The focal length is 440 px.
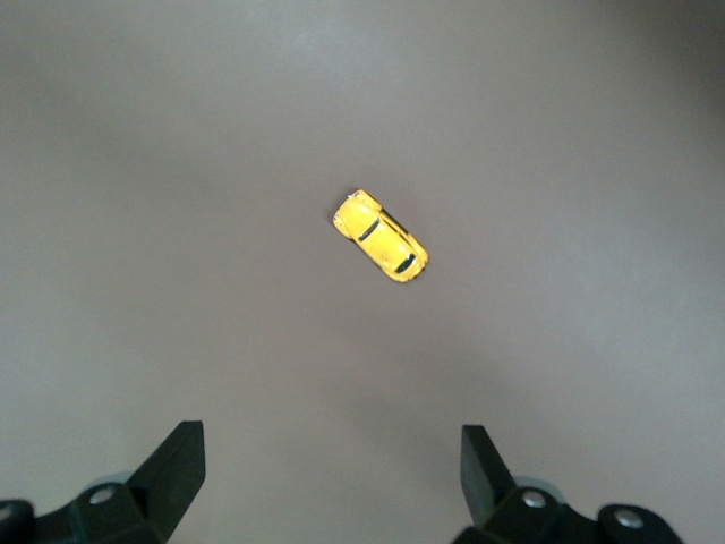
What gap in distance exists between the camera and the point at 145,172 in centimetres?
46.8

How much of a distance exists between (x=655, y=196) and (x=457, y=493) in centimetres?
39.9

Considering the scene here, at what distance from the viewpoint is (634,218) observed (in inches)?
17.57

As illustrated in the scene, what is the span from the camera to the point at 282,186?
0.463m

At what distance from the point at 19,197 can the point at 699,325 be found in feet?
2.480

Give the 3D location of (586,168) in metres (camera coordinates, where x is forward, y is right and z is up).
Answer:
(0.439, 0.223, 0.106)

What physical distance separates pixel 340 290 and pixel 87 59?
35.4 centimetres

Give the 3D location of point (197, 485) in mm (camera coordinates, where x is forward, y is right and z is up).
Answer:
(143, -55, -70)

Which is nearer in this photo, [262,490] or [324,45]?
[324,45]

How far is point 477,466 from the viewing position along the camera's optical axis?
125mm

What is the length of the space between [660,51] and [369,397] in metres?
0.459

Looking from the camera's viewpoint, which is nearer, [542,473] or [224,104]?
[224,104]

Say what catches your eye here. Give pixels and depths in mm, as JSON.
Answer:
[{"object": "yellow beetle car", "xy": [382, 236], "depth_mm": 431}]

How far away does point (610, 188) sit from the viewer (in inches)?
17.39

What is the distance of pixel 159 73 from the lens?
0.446 metres

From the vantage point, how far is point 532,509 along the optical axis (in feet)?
0.329

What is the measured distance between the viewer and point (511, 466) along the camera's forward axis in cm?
51.4
